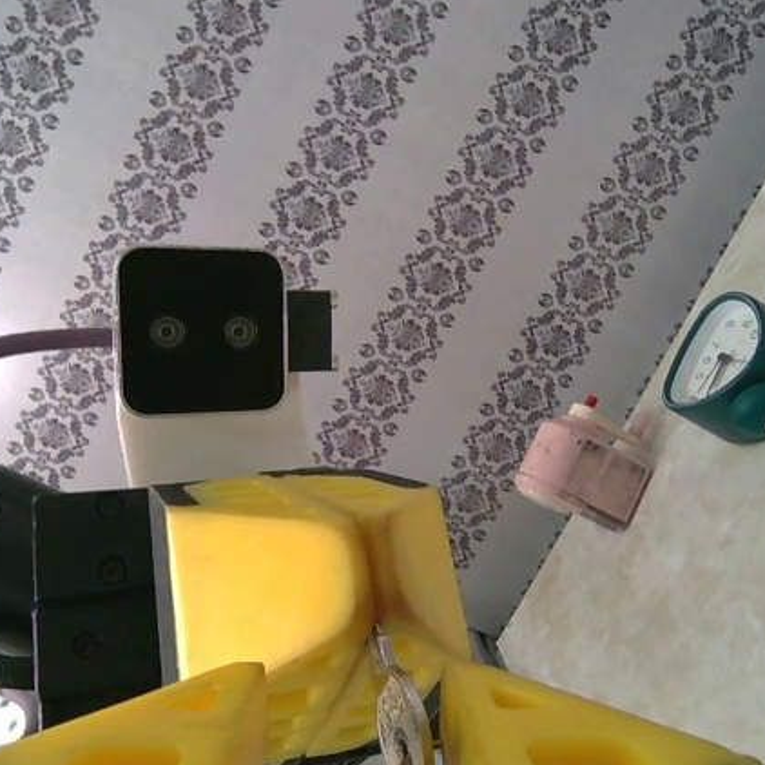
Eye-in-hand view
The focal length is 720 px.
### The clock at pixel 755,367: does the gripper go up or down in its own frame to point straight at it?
down

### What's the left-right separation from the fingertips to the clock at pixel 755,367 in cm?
right: 24cm

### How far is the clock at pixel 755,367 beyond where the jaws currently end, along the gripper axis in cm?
32cm

